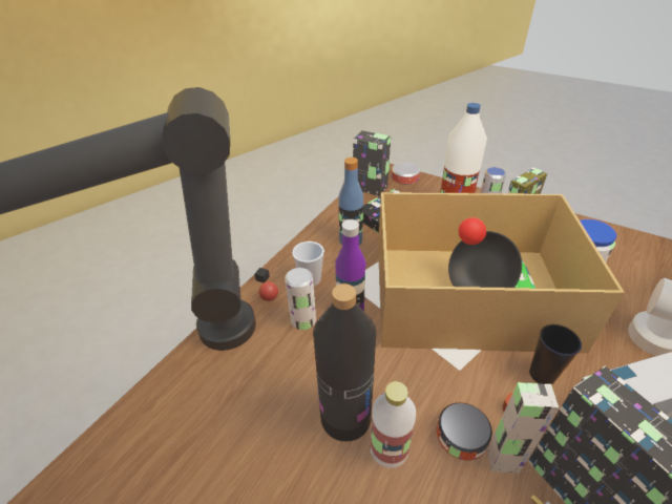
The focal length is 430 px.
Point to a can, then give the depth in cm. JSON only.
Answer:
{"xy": [300, 298], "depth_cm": 82.7}

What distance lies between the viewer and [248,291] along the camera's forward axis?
0.983 metres

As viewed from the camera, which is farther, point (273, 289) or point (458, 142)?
point (458, 142)

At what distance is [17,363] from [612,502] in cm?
228.7

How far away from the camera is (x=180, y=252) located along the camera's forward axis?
2.515 metres

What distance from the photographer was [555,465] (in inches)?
24.65

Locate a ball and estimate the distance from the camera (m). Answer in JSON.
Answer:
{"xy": [471, 231], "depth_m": 0.879}

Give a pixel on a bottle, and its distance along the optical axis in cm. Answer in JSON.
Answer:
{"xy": [351, 261], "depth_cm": 81.3}

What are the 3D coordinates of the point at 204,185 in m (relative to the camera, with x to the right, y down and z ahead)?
(-0.197, -0.100, 0.642)

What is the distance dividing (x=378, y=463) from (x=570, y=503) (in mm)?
282

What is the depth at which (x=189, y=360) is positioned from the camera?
33.19 inches

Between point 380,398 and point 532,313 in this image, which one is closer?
point 380,398

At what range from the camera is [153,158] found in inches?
23.66

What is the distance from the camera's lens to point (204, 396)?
0.783 metres

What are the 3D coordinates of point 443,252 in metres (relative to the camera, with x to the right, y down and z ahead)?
(0.267, 0.001, 1.065)

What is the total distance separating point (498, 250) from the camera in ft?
3.024

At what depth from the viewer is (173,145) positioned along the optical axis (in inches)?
22.79

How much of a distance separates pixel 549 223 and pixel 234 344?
75.4 cm

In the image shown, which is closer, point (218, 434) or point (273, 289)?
point (218, 434)

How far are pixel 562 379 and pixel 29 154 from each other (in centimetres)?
94.2
